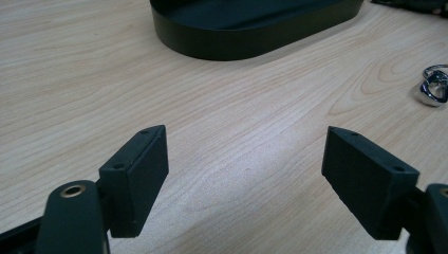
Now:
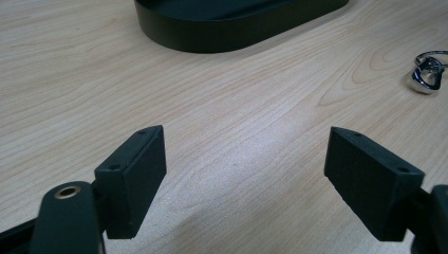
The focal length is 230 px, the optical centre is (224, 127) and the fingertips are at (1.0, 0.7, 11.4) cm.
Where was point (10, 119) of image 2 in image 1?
[34, 118]
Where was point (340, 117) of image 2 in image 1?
[350, 126]
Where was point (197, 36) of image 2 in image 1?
[211, 44]
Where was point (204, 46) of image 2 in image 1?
[217, 53]
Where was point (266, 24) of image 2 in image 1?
[278, 34]
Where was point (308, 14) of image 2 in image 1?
[318, 25]
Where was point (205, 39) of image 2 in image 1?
[219, 47]
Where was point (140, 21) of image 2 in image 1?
[155, 28]
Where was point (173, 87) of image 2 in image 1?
[188, 92]
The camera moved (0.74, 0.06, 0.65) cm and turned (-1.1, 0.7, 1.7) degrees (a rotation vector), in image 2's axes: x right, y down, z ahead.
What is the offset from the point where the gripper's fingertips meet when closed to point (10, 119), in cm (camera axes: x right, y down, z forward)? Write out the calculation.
In image 1: (34, 118)
Lens distortion: small
With the camera's turn undone = (34, 118) rotated by (1.1, -0.7, -1.7) degrees = (29, 119)
Parallax in x = 29 − 10 = 19 px
Pixels from centre = 29 − 224 = -195 px
Depth = (focal length × move right − pixels from centre × move ahead) / parallax = (230 × 0.74 − (-195) × 0.65) / 19 = (170.2 − (-126.75)) / 19 = 296.95 / 19 = 15.6 cm
Right of the camera ≈ -14.7 cm
Down from the camera ≈ -0.6 cm
From the fingertips = (right, down, depth) − fingertips = (-14.7, -0.6, 15.6) − (1.0, 0.7, 11.4) = (-15.7, -1.3, 4.2) cm
Between the fingers? no
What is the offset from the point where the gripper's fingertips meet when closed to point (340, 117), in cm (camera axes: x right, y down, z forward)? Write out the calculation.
In image 1: (350, 126)
Lens distortion: small
With the camera's turn undone = (350, 126) rotated by (1.1, -0.7, -1.7) degrees = (346, 118)
Parallax in x = 346 − 340 = 6 px, too small to triangulate
Depth ≈ 16.7 cm
Right of the camera = (x − centre x) × depth / focal length = (340 − 224) × 16.7 / 230 = 8.4 cm
Down from the camera = (y − centre y) × depth / focal length = (117 − 127) × 16.7 / 230 = -0.7 cm
From the fingertips = (right, down, depth) − fingertips = (8.4, -0.7, 16.7) − (1.0, 0.7, 11.4) = (7.4, -1.4, 5.3) cm
Between the fingers? no
